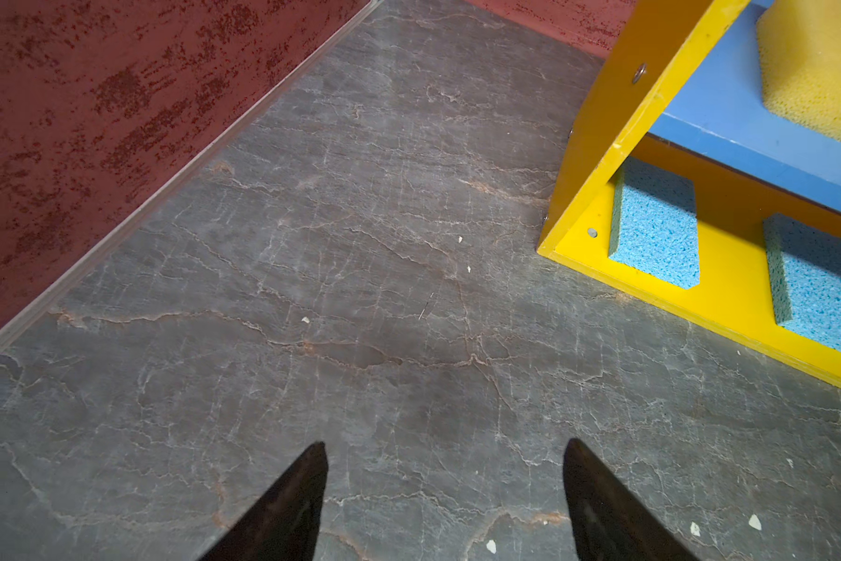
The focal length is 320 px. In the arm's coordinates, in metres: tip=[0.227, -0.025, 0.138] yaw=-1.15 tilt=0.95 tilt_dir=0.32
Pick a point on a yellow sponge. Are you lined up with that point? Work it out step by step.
Yellow sponge: pixel (801, 63)
Going straight down, the gripper lands at: (414, 457)
Error right in the image ~ 0.187 m
Error up in the image ~ 0.171 m
Image right, in the arm's axes = (cos(yaw), sin(yaw)) = (cos(-1.15), sin(-1.15)) = (0.408, -0.913)
Image up, in the arm's axes = (-sin(yaw), cos(yaw)) = (0.913, 0.408)
Move = error right * image right + error up * image up = 0.187 * (0.408, -0.913) + 0.171 * (0.913, 0.408) = (0.232, -0.101) m
Goal = tip + move = (0.227, -0.025) + (0.232, -0.101) = (0.459, -0.126) m
Distance to move = sqrt(0.232**2 + (-0.101)**2) = 0.253 m
Lined up (within 0.02 m)? 0.253 >= 0.02, so no
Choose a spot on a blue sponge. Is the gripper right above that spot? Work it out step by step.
Blue sponge: pixel (655, 217)
Going straight down, the gripper lands at: (414, 457)
Error right in the image ~ 0.218 m
Error up in the image ~ 0.185 m
Image right, in the arm's axes = (cos(yaw), sin(yaw)) = (cos(-1.15), sin(-1.15)) = (0.408, -0.913)
Image up, in the arm's axes = (-sin(yaw), cos(yaw)) = (0.913, 0.408)
Move = error right * image right + error up * image up = 0.218 * (0.408, -0.913) + 0.185 * (0.913, 0.408) = (0.258, -0.124) m
Goal = tip + move = (0.227, -0.025) + (0.258, -0.124) = (0.485, -0.149) m
Distance to move = sqrt(0.258**2 + (-0.124)**2) = 0.286 m
Lined up (within 0.02 m)? 0.286 >= 0.02, so no
